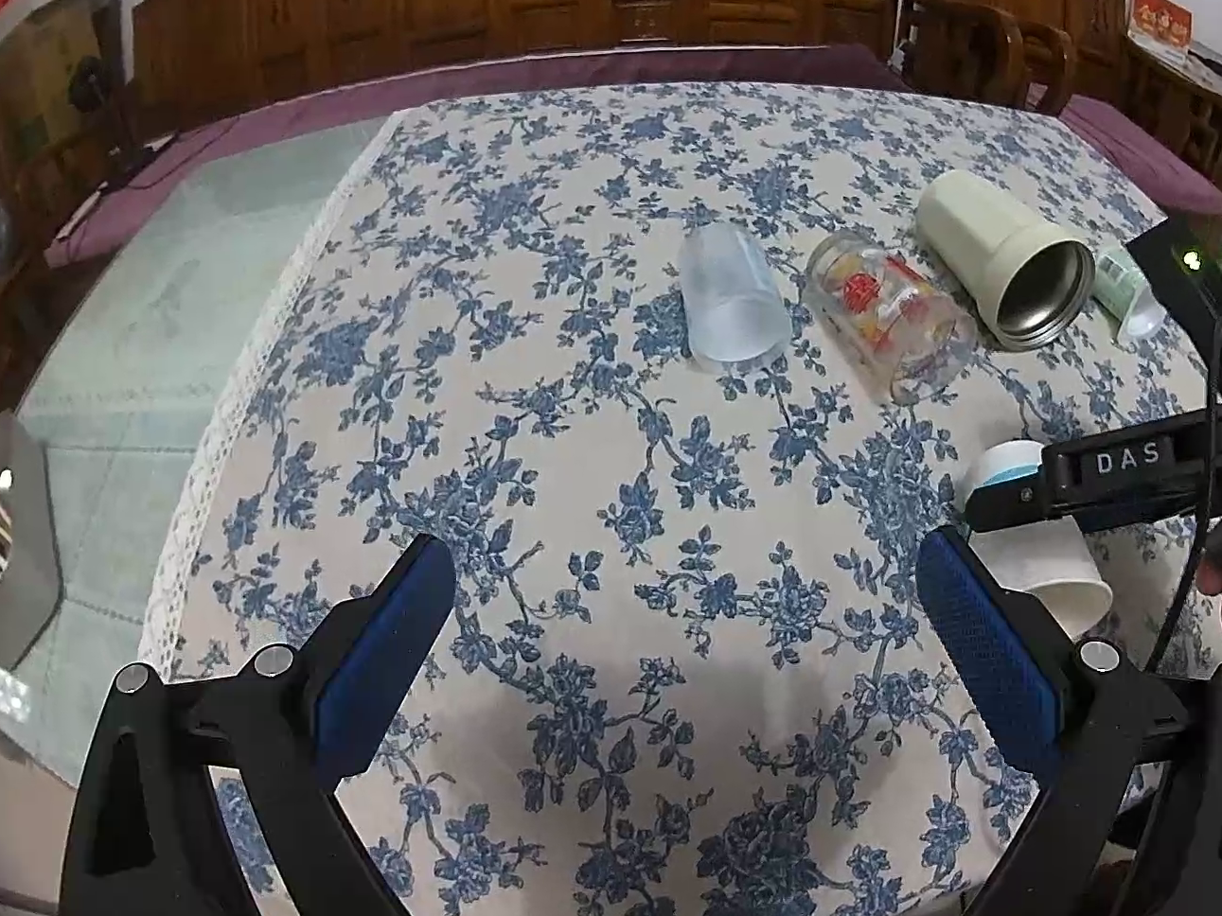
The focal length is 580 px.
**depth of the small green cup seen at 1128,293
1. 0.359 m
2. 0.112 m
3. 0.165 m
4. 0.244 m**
1.

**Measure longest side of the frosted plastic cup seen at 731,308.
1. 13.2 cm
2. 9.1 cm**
2.

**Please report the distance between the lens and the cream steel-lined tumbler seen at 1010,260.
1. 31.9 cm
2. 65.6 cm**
1.

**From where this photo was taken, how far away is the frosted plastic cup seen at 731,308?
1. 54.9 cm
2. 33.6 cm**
2.

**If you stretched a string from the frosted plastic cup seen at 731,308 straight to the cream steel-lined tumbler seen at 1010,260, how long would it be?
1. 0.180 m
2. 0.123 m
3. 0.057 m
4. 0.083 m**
1.

